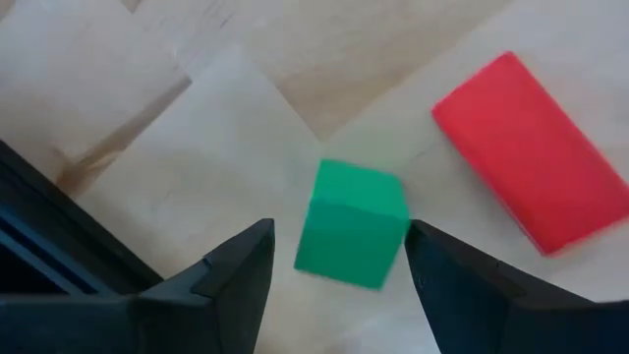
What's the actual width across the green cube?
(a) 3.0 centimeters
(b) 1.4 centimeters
a
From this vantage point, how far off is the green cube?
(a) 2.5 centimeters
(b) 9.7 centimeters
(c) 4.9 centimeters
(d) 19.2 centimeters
b
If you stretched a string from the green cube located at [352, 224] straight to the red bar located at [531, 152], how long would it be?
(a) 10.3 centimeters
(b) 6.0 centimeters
b
